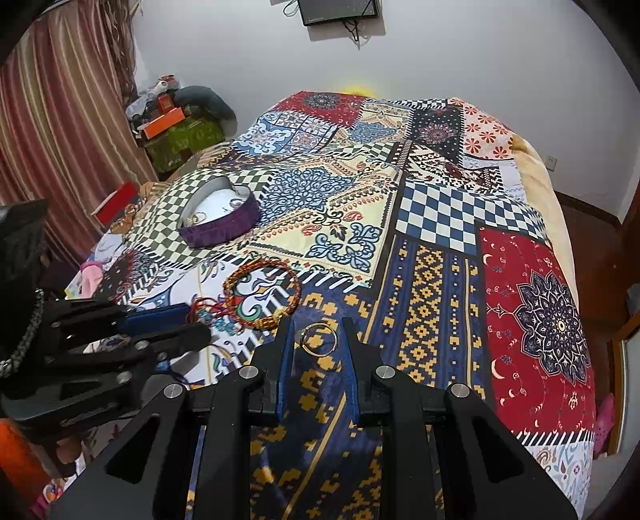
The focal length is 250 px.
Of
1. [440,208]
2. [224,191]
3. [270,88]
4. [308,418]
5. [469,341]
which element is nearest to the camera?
[308,418]

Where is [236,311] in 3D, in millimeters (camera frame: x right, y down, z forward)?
(-54, 33, 168)

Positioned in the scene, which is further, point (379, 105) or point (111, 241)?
point (111, 241)

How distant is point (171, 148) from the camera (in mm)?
1326

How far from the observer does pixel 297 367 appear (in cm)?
13.1

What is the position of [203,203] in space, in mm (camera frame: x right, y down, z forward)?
(-146, -83, 305)

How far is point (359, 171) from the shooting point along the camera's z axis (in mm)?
311

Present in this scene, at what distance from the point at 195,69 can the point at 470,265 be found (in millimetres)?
2040

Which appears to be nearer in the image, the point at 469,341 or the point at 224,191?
the point at 469,341

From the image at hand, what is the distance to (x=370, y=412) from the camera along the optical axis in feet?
0.213

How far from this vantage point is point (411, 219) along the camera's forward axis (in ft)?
0.726

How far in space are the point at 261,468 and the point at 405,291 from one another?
0.485 feet

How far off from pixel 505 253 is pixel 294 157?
0.408 m

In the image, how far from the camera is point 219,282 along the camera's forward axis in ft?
0.624

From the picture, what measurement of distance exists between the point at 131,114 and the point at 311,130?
67.71 inches

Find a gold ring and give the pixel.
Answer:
(318, 338)

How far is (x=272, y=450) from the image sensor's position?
8.9 cm

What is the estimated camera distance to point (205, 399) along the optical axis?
67 millimetres
